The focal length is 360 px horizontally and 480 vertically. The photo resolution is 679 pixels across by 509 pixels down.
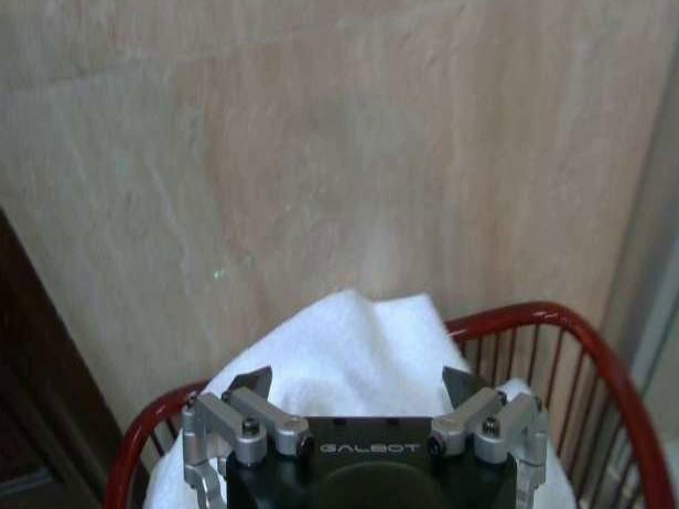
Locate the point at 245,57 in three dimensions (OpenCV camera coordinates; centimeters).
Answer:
(-6.0, -9.4, 22.8)

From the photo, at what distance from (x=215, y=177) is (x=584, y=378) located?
1.097ft

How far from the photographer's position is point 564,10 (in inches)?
9.72

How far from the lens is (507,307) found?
0.33 metres

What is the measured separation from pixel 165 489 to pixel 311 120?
0.23 m

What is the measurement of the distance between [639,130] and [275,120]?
0.976ft

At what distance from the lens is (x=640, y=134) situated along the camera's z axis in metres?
0.29

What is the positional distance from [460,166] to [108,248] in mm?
270

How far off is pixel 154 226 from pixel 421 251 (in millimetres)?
211

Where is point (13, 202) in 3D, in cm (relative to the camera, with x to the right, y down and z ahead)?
(-21.8, -2.6, 23.9)

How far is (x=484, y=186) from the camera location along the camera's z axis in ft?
0.96

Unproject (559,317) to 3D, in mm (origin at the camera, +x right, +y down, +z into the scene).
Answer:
(197, 42, 316)

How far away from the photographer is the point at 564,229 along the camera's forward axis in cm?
32.3

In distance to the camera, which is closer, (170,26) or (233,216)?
(170,26)

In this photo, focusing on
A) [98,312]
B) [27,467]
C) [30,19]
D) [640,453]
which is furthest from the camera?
[27,467]

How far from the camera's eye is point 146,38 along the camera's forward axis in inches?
8.45

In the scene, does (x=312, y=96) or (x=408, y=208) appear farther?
(x=408, y=208)

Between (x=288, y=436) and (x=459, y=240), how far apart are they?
0.759 feet

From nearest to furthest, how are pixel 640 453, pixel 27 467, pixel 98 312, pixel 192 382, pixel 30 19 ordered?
1. pixel 30 19
2. pixel 640 453
3. pixel 98 312
4. pixel 192 382
5. pixel 27 467

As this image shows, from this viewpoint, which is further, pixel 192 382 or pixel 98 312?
pixel 192 382

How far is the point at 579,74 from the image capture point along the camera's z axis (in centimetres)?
26.7

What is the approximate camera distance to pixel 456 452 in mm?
122

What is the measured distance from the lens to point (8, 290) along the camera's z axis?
242mm
